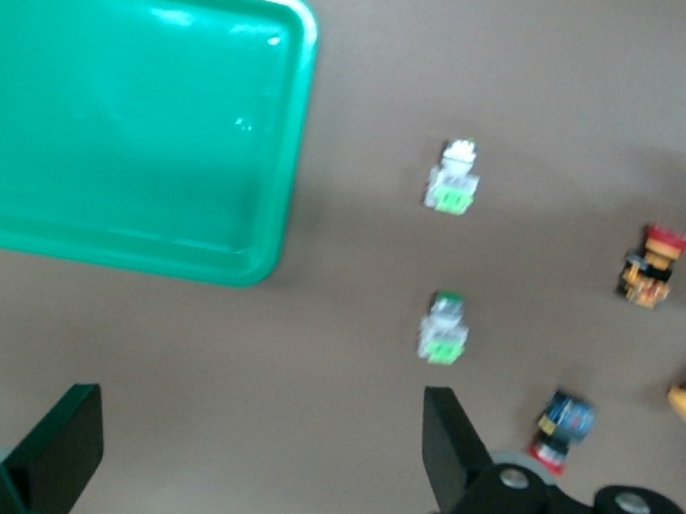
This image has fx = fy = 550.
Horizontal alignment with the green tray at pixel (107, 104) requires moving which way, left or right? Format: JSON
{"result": "left"}

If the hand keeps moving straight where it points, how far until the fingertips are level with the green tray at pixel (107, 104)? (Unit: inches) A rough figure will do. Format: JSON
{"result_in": 13}

